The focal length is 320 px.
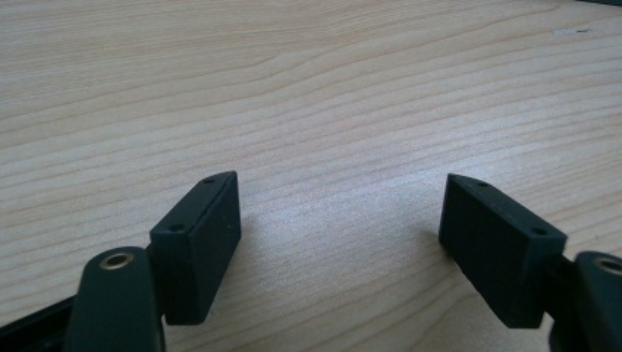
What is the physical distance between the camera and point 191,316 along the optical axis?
2.68 inches

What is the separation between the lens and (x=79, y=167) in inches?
4.73

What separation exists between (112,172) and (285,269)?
0.248 ft

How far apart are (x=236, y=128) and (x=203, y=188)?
0.053m

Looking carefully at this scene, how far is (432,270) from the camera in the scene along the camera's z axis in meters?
0.104

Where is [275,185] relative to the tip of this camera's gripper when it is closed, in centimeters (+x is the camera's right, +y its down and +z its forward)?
(-2.3, -0.4, 0.4)

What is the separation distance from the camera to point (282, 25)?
16.2cm

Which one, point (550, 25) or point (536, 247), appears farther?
point (550, 25)

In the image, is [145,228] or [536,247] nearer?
[536,247]

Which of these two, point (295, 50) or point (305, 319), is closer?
point (305, 319)

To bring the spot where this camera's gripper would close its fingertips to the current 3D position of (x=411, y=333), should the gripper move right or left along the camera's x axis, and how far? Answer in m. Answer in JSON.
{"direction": "right", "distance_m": 0.020}

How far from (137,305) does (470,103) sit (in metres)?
0.141

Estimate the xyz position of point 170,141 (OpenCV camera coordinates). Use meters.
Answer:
(-0.056, -0.014, 0.127)

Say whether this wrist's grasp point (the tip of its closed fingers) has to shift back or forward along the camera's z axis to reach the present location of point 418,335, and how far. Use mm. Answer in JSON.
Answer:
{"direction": "back", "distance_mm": 19}

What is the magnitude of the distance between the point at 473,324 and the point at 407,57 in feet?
0.381

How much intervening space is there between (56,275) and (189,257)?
0.070 m

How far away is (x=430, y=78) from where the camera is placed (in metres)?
0.145

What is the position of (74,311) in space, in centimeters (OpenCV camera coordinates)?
(-3.7, 2.1, 5.0)

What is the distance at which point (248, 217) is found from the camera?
112 mm

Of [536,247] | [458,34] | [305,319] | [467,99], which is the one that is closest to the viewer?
[536,247]

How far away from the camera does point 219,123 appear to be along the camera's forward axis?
13.1 centimetres

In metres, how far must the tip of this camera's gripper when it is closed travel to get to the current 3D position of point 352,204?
0.006

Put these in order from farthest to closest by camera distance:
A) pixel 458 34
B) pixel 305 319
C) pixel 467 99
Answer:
pixel 458 34
pixel 467 99
pixel 305 319

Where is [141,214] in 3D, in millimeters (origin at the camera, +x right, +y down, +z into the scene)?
(-60, 14, 112)

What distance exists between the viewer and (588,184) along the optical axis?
0.392 feet

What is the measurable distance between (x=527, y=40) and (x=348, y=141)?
0.372 feet

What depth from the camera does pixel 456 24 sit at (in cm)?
16.4
